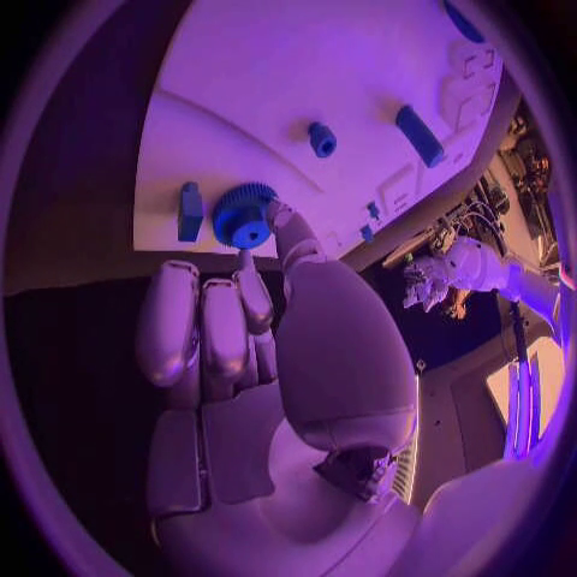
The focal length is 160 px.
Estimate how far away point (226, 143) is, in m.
0.07
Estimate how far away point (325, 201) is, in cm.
15.9
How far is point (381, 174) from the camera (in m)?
0.14
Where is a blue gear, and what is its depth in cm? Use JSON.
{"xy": [239, 219], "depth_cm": 11.3}
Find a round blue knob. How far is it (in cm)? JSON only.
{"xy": [323, 141], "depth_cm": 6.6}
